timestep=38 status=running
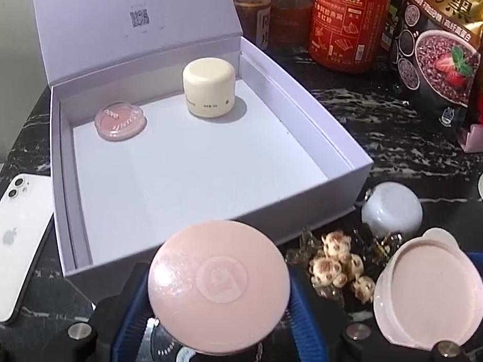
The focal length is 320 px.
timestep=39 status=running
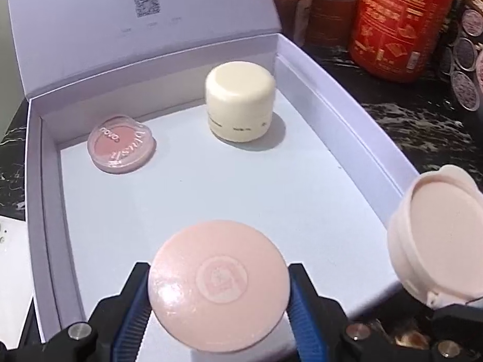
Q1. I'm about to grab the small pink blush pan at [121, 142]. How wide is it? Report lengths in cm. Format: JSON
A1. {"value_cm": 5.2}

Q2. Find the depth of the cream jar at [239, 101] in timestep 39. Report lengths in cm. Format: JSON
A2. {"value_cm": 22.0}

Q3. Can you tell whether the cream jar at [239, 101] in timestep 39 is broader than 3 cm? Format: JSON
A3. {"value": true}

